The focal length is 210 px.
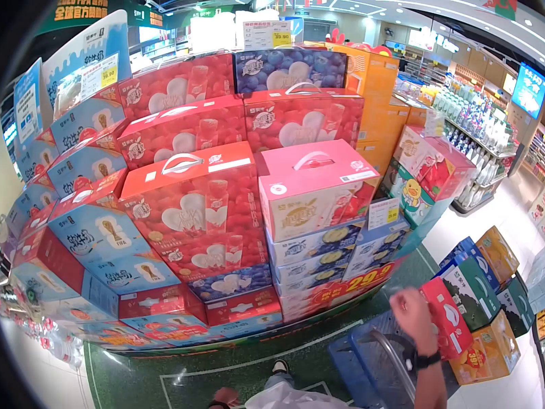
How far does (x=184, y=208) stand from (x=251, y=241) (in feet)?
0.791

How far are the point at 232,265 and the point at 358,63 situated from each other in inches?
29.51

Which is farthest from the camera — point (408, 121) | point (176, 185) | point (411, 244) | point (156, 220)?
point (411, 244)

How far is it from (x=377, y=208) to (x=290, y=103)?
445 mm

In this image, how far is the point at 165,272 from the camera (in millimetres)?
599

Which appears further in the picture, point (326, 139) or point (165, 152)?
point (326, 139)

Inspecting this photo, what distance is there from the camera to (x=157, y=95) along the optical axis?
450 millimetres

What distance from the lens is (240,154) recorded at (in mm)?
450

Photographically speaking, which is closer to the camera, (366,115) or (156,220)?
(156,220)

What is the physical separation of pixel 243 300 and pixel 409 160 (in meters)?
0.860

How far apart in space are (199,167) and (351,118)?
421 mm

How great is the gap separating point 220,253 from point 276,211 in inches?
11.69

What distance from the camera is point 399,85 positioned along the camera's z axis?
3.119m

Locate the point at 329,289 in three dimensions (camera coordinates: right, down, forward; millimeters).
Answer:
(238, 361, 818)

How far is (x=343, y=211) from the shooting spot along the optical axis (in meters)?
0.487

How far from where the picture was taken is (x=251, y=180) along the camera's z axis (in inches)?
17.93

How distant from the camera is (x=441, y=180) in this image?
0.489 m

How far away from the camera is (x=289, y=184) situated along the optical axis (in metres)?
0.431

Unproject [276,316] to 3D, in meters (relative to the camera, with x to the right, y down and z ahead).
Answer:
(0.004, 0.515, 0.871)

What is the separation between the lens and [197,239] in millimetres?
544

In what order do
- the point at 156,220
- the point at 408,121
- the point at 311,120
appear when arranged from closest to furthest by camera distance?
1. the point at 156,220
2. the point at 311,120
3. the point at 408,121

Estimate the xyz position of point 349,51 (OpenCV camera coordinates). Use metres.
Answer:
(0.214, -0.468, 0.476)
